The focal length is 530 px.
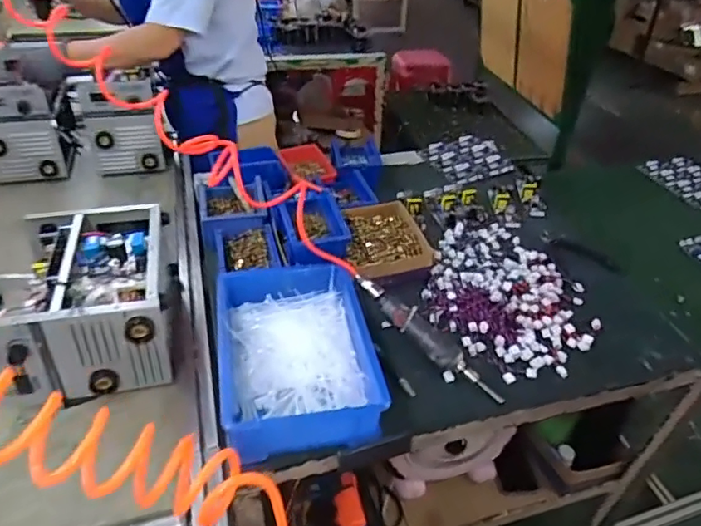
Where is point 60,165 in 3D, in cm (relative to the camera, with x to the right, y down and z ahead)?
(-69.0, -23.1, 125.2)

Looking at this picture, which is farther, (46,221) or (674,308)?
(674,308)

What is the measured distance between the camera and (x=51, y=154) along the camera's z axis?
123.2 cm

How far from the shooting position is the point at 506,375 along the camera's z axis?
807 mm

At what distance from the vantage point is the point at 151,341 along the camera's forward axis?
0.731 m

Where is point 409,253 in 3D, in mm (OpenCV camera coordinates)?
(108, -18, 974)

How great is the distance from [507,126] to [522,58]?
1.046 feet

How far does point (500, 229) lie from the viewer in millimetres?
1090

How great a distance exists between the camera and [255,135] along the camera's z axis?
1376 millimetres

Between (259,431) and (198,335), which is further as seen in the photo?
(198,335)

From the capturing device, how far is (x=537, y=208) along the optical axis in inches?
45.59

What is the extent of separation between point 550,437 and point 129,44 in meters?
1.235

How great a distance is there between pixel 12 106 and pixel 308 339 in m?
0.892

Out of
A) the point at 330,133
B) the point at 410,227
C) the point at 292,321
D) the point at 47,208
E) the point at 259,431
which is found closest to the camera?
the point at 259,431

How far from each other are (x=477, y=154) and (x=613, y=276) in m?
0.483

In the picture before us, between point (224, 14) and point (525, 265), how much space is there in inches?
35.07

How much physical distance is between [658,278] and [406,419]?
2.290ft

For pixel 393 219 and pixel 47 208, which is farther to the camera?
pixel 47 208

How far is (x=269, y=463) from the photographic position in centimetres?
68.2

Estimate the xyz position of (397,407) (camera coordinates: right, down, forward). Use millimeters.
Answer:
(68, 208, 761)

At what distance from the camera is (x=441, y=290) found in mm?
938

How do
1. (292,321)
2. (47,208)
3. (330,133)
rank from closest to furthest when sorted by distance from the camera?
(292,321) < (47,208) < (330,133)

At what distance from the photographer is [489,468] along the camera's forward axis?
1.067 metres
